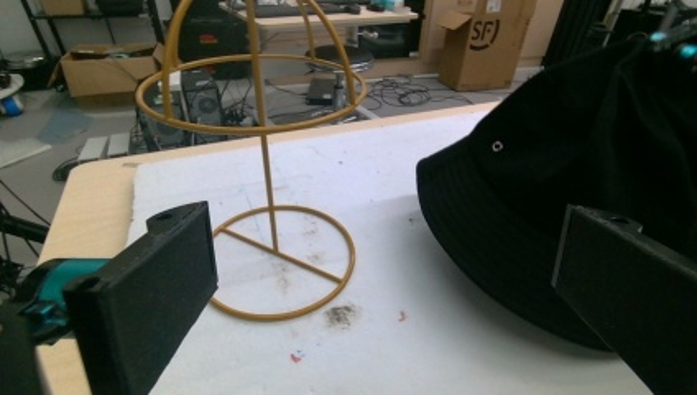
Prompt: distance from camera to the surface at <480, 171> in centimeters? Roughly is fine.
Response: 34cm

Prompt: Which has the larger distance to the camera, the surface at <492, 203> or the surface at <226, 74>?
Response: The surface at <226, 74>

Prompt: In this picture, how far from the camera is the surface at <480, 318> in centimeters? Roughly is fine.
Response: 32cm

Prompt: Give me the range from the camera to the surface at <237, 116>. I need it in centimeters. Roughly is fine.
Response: 214cm

